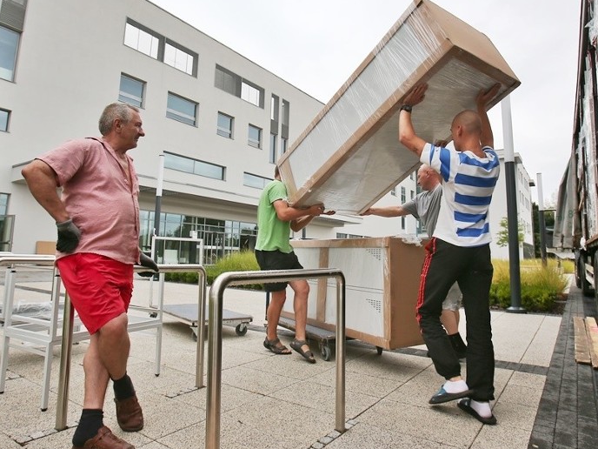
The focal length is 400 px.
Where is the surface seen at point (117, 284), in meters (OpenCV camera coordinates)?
(-1.03, 0.34, 2.30)

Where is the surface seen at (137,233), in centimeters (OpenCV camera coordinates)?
(-100, 5, 250)

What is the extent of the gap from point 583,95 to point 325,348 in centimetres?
513

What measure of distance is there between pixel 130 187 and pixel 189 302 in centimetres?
599

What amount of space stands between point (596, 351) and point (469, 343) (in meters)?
2.25

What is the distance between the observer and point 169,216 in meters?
20.7

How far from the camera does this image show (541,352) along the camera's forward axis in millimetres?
4248

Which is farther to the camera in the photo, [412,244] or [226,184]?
[226,184]

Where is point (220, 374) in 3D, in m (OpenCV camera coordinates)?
(-0.33, 0.63, 1.71)

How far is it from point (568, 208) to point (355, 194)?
8.51m

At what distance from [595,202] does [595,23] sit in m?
1.78

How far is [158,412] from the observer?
104 inches

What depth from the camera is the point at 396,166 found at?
12.0ft

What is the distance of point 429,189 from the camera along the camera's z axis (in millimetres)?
3786

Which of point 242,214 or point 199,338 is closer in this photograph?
point 199,338

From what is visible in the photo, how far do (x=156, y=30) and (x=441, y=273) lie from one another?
22.9 metres

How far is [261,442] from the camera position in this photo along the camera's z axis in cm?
224

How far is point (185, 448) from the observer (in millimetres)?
2164

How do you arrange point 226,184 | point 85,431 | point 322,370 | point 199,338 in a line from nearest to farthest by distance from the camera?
point 85,431 → point 199,338 → point 322,370 → point 226,184

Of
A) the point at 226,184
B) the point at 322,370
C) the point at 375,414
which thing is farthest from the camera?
the point at 226,184

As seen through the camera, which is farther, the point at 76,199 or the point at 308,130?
the point at 308,130

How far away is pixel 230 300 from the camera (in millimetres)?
8737

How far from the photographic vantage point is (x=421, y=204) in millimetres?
3834
